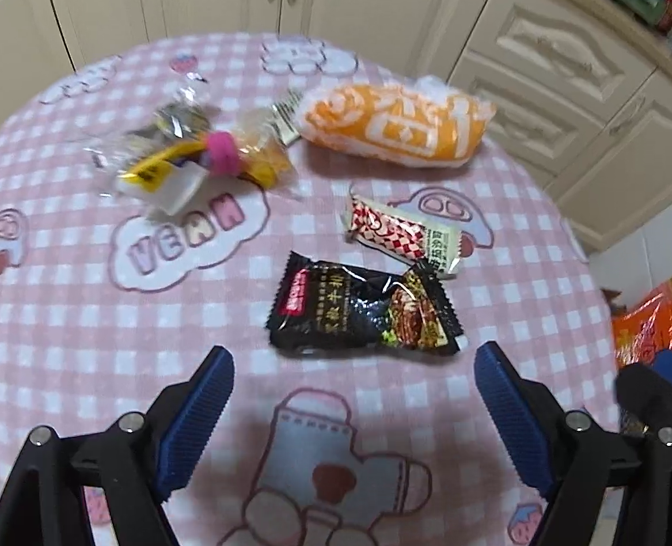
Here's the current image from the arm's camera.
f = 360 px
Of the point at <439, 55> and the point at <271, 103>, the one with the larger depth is the point at <439, 55>.
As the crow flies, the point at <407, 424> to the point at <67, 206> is 23.5 centimeters.
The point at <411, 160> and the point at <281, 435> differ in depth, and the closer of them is the point at <281, 435>.
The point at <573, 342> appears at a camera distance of 18.8 centimeters.
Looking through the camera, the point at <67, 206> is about 17.4 centimeters away.
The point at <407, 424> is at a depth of 16.1 centimeters.
